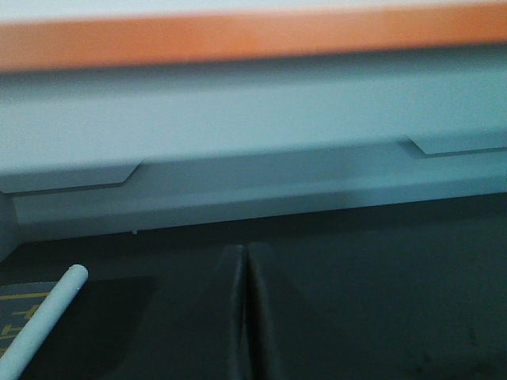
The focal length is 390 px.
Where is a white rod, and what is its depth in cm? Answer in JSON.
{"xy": [25, 344], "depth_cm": 49.5}
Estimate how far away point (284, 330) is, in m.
0.073
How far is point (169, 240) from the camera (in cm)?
86.2
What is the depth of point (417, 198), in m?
1.000
